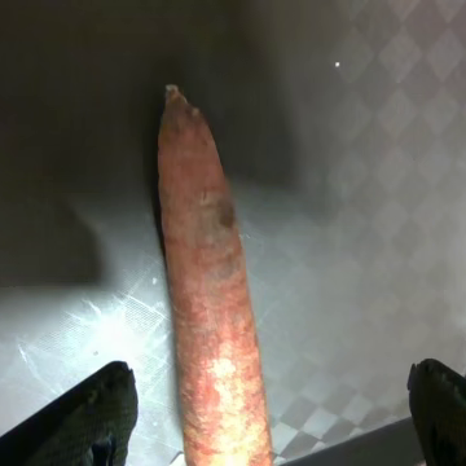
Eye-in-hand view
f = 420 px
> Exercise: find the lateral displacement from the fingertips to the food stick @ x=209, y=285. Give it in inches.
Left: 0.6in.
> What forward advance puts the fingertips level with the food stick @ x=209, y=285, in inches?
0.7in.
